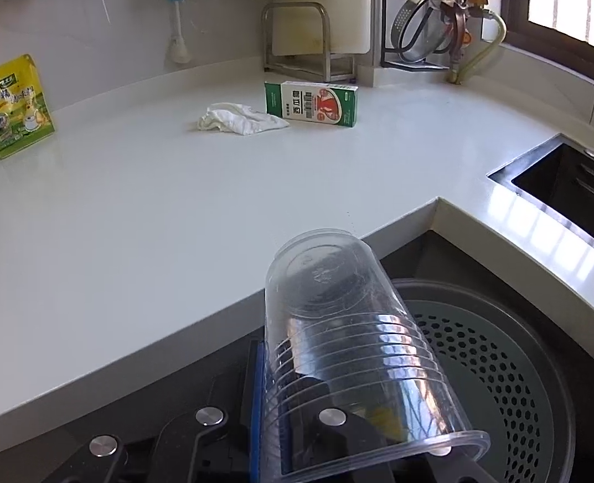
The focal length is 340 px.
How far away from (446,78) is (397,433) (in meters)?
0.874

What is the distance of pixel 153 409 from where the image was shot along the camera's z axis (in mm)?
209

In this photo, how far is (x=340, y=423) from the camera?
0.070 meters

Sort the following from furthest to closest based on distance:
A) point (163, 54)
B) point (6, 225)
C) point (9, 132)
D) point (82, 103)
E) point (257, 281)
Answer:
1. point (163, 54)
2. point (82, 103)
3. point (9, 132)
4. point (6, 225)
5. point (257, 281)

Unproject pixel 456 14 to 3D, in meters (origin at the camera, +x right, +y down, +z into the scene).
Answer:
(0.302, -0.420, 0.472)

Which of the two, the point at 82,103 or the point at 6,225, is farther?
the point at 82,103

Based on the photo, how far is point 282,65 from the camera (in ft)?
2.244

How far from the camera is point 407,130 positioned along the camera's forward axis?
425 mm

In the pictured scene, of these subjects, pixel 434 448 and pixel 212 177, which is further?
pixel 212 177

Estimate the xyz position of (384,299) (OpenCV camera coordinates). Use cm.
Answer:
(3.2, 2.0, 11.8)

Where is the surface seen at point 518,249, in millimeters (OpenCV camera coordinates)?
(186, 3, 241)

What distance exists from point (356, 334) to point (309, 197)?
199 mm

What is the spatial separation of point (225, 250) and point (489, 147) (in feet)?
1.285

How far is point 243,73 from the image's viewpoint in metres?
0.712

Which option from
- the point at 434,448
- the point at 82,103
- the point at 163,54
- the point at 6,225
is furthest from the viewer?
the point at 163,54

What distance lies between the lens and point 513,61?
606mm

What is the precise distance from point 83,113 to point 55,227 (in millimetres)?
410

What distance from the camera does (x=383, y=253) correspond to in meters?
0.280

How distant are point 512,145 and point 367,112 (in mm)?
232

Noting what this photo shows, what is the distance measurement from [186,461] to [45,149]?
58.0cm

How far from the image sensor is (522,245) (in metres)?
0.243

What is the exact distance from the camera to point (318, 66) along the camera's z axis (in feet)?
1.998

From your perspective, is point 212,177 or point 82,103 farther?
point 82,103
